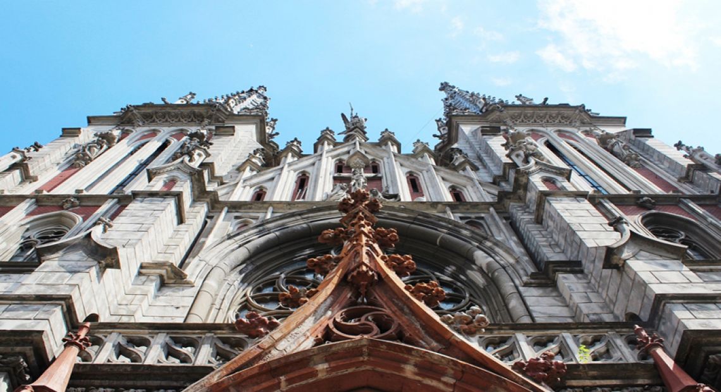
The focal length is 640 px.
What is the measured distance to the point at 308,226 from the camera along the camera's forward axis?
43.8 ft

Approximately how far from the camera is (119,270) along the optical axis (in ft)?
31.1

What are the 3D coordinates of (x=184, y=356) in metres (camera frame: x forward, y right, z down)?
(7.64, -2.09, 1.91)

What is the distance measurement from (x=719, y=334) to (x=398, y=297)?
3566mm

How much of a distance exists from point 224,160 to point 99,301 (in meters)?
12.3

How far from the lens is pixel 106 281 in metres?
9.14

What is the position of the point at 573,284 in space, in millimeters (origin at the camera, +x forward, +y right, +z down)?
(10039, 3321, 1377)

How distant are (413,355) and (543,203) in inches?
289

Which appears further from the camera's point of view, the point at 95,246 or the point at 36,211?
the point at 36,211

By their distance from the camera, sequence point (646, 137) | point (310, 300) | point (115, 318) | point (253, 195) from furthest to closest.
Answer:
point (646, 137) > point (253, 195) > point (115, 318) > point (310, 300)

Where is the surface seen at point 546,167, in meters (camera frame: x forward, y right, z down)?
(14.60, 4.21, -0.65)

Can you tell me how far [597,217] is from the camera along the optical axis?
38.3 feet

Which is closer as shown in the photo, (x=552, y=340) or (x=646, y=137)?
(x=552, y=340)

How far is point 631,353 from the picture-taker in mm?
7598

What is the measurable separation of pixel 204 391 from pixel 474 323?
295 centimetres

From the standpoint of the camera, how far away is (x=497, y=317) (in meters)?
10.5

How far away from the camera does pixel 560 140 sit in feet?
75.4

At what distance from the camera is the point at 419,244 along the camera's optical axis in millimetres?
13164

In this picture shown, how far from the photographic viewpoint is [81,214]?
1427 centimetres

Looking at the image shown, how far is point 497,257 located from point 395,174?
6820 millimetres

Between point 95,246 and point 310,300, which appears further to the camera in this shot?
point 95,246

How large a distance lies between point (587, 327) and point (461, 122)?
1937 cm

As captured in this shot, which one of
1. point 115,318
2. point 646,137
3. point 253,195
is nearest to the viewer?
point 115,318
